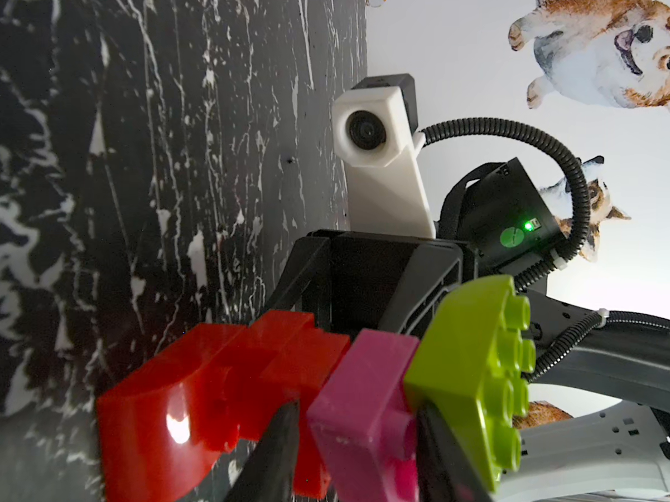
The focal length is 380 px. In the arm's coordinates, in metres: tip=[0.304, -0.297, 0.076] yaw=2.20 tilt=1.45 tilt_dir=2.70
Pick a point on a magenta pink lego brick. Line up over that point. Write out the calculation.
Magenta pink lego brick: pixel (361, 421)
Spot straight below the gripper: (188, 411)
Offset right in the image ~ -0.012 m, after correcting for the viewing angle (in raw pixels, the point is right of the landing spot)
Offset up in the image ~ 0.006 m, after correcting for the viewing angle (in raw pixels, the point is below the landing spot)
Image right, in the arm's axes = (cos(yaw), sin(yaw)) = (cos(2.20), sin(2.20)) = (-0.589, 0.808)
Image up, in the arm's axes = (-sin(yaw), cos(yaw)) = (-0.808, -0.589)
Move = offset right * image right + offset up * image up = -0.012 * (-0.589, 0.808) + 0.006 * (-0.808, -0.589) = (0.002, -0.013) m
New position = tip + move = (0.304, -0.297) + (0.002, -0.013) = (0.306, -0.310) m
Distance to move = sqrt(0.002**2 + (-0.013)**2) = 0.013 m
Lined up already (within 0.02 m)? 0.013 < 0.02, so yes
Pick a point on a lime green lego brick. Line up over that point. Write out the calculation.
Lime green lego brick: pixel (472, 359)
Spot straight below the gripper: (188, 411)
Offset right in the image ~ -0.002 m
Offset up in the image ~ 0.016 m
Image right, in the arm's axes = (cos(yaw), sin(yaw)) = (cos(2.20), sin(2.20)) = (-0.589, 0.808)
Image up, in the arm's axes = (-sin(yaw), cos(yaw)) = (-0.808, -0.589)
Move = offset right * image right + offset up * image up = -0.002 * (-0.589, 0.808) + 0.016 * (-0.808, -0.589) = (-0.012, -0.011) m
New position = tip + move = (0.304, -0.297) + (-0.012, -0.011) = (0.292, -0.308) m
Distance to move = sqrt((-0.012)**2 + (-0.011)**2) = 0.016 m
Lined up already (within 0.02 m)? 0.016 < 0.02, so yes
